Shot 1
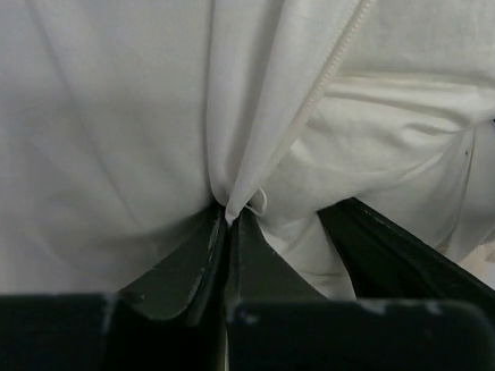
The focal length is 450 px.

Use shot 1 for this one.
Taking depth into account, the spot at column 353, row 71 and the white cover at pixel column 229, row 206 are 4.7 centimeters apart.
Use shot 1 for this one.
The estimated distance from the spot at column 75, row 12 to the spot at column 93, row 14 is 0.4 centimeters.
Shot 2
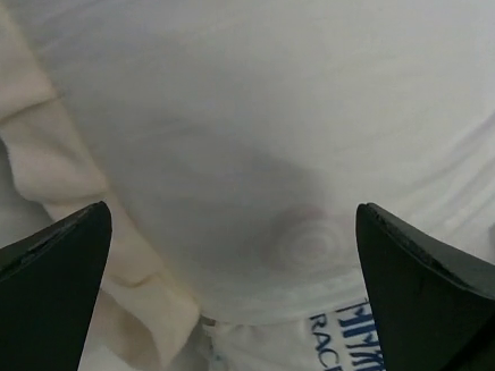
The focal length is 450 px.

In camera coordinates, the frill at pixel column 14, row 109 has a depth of 18.8 centimeters.
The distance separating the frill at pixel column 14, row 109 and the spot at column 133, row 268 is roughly 8.9 centimeters.
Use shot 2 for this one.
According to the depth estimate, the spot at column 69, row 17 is 17.1 centimeters from the camera.
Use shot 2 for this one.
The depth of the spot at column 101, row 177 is 20.4 centimeters.
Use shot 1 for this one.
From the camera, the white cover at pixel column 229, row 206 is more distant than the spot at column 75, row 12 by 2.3 centimeters.
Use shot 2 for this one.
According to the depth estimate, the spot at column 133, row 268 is 21.8 centimeters from the camera.
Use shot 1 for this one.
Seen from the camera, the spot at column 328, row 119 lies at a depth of 11.4 centimeters.
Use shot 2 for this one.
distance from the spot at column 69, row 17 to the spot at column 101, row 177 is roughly 7.0 centimeters
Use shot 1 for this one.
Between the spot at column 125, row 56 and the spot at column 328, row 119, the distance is 5.2 centimeters.
